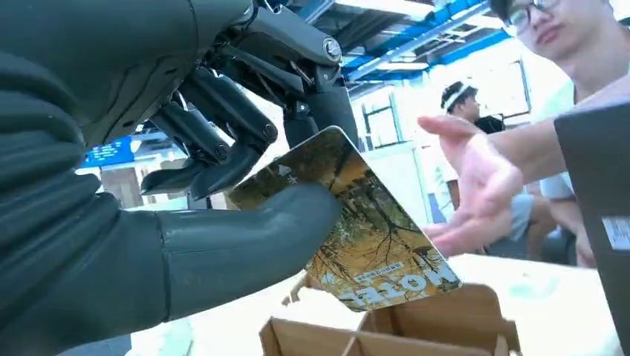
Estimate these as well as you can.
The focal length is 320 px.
Q: The spot at pixel (401, 188): less than 40 cm from camera? (yes/no)
A: No.
Q: Tell me the distance from the viewpoint to the spot at pixel (597, 115). Tell me briefly.
A: 23.3 cm.
Q: How far do you reckon the spot at pixel (401, 188) is from the spot at pixel (597, 115)? Tell me briefly.
A: About 40.8 cm, straight-line.
